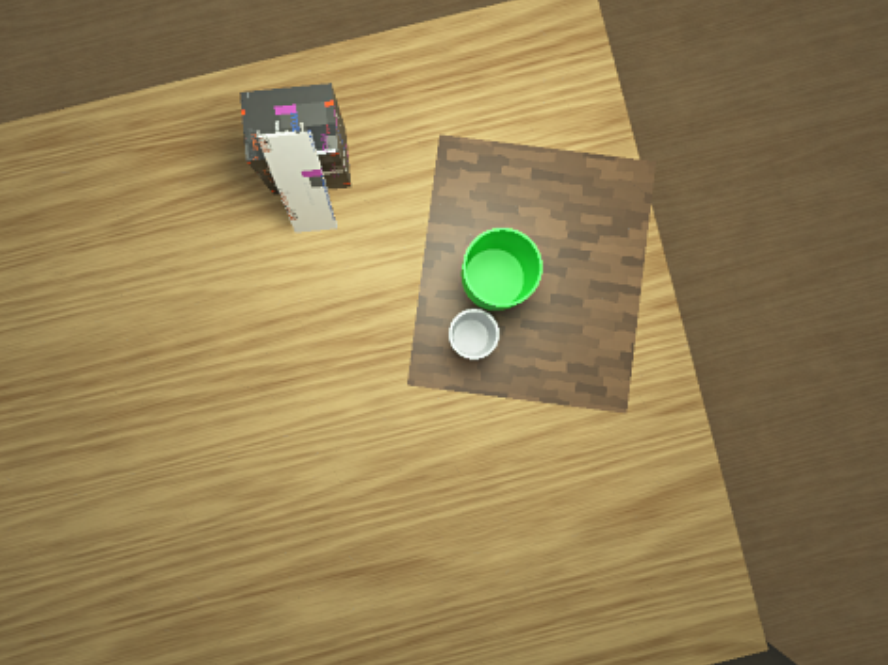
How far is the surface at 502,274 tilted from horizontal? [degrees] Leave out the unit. 0
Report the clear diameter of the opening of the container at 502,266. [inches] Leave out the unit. 4
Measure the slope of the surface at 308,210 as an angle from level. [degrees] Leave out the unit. 69
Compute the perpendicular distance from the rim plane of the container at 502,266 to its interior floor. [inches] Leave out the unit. 4
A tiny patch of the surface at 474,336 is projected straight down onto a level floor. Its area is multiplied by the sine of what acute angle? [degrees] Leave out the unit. 89
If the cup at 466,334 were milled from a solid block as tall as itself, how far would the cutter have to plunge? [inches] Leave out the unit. 2
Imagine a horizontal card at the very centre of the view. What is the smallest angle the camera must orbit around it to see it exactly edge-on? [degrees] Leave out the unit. 85
